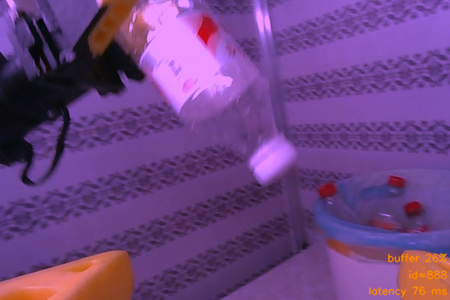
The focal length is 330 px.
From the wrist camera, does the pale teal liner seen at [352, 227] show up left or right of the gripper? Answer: right
